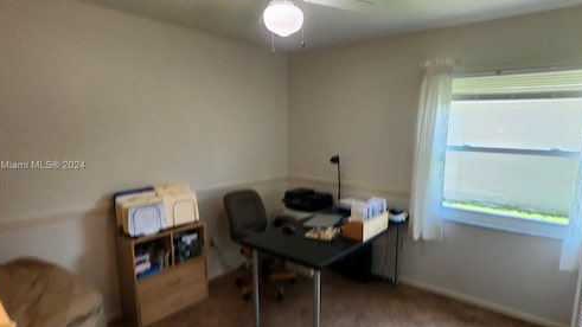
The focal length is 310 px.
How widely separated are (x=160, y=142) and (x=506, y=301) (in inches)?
129

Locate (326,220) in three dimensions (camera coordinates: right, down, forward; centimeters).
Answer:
(32, 51, 275)

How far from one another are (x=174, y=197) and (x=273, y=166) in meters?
1.41

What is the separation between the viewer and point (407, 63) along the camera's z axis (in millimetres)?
2893

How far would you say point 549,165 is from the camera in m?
2.27

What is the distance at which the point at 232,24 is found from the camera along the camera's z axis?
2.72 m

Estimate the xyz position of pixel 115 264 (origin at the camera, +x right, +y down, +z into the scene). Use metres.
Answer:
(-1.41, 0.82, 2.63)

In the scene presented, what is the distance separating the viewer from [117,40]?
8.26ft

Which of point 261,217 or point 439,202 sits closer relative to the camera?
point 439,202

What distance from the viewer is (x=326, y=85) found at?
3494 mm

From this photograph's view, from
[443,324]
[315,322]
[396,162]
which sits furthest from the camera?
[396,162]

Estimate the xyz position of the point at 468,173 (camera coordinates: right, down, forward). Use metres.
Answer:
(1.59, 0.09, 2.68)

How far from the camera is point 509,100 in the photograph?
2.42 meters

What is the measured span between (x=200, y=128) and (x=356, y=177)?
167 cm

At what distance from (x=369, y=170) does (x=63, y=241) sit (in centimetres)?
267

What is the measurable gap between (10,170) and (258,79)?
2.24 meters

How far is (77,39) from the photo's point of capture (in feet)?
7.67

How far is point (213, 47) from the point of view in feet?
10.2

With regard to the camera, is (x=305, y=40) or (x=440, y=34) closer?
(x=440, y=34)

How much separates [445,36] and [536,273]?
2111 mm

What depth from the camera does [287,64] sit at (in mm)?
3823

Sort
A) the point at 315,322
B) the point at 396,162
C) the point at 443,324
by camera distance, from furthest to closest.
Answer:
1. the point at 396,162
2. the point at 443,324
3. the point at 315,322
